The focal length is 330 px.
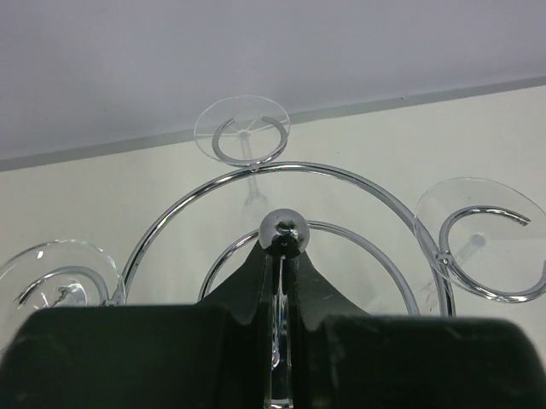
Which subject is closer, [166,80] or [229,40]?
[229,40]

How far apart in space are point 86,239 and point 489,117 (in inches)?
24.62

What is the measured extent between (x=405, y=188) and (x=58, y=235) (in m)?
0.46

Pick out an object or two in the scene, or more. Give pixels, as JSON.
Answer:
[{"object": "small ball", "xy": [280, 230]}]

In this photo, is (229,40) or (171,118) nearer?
(229,40)

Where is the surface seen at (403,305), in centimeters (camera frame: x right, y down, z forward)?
(14.5, 11.6, 38.3)

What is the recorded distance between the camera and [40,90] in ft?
1.36

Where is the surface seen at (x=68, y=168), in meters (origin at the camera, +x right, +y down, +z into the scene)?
(-0.298, -0.053, 0.472)

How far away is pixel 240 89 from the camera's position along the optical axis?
1.573 feet

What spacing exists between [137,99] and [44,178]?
0.17m

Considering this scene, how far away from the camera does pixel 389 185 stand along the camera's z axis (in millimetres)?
466

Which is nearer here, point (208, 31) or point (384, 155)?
point (208, 31)

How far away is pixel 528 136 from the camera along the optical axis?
51.7 cm

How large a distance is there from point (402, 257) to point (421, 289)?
0.140 feet

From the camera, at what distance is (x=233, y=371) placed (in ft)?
0.14

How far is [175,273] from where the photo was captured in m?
0.40

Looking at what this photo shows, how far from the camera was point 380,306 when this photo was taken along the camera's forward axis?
0.38 metres

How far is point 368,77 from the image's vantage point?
0.51 meters
